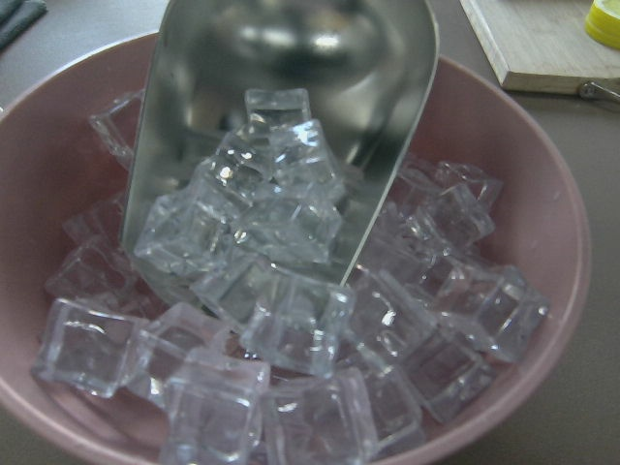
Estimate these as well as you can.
depth from camera for the point at (397, 152)
Round it. Reply in plain English.
Answer:
0.17 meters from the camera.
Can you measure the point at (20, 129) to the point at (174, 373)? Round it. Reply in plain English.
Answer:
0.11 meters or so.
By how much does the camera's distance to the point at (375, 107) exceed its distance to the point at (174, 373)? Round it. Reply in plain English.
Answer:
0.04 meters behind.
